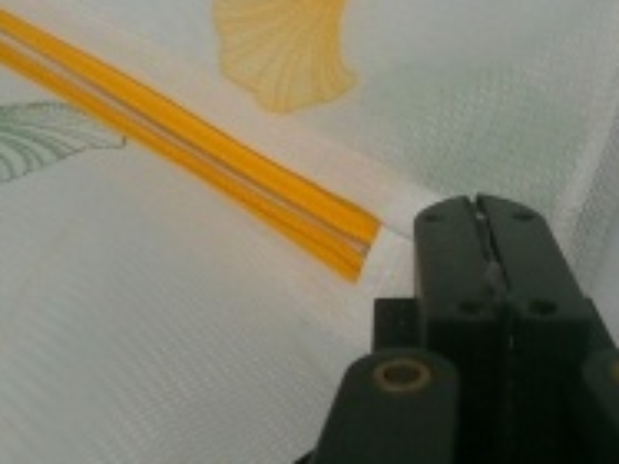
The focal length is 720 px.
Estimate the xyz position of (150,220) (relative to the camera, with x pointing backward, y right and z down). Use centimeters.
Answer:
(-12.7, -2.6, -0.2)

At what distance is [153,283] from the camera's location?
119 millimetres

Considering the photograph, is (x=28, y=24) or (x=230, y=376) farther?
(x=28, y=24)

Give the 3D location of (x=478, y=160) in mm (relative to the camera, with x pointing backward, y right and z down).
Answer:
(-103, 25, -10)

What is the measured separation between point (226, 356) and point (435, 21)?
0.068 meters

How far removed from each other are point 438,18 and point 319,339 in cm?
6.3

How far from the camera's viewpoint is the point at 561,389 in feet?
0.222

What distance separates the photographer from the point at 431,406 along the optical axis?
61mm

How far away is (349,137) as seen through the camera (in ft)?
0.367

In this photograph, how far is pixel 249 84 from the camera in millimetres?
142

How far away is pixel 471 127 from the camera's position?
0.105 metres

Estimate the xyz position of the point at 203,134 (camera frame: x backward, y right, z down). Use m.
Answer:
(-0.138, -0.019, -0.018)

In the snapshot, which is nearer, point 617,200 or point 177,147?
point 617,200

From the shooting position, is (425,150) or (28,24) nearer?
(425,150)

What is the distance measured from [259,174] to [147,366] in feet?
0.111

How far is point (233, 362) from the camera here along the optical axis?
0.349 ft

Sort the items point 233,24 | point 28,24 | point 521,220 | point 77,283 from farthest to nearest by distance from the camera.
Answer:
point 28,24
point 233,24
point 77,283
point 521,220

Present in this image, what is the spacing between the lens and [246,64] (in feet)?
0.475

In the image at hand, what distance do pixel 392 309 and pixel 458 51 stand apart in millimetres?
59

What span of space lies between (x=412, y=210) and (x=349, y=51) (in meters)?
0.046

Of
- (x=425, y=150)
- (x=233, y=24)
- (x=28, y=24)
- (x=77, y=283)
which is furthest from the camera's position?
(x=28, y=24)

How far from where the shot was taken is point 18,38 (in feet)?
0.593

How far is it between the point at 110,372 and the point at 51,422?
0.012 meters
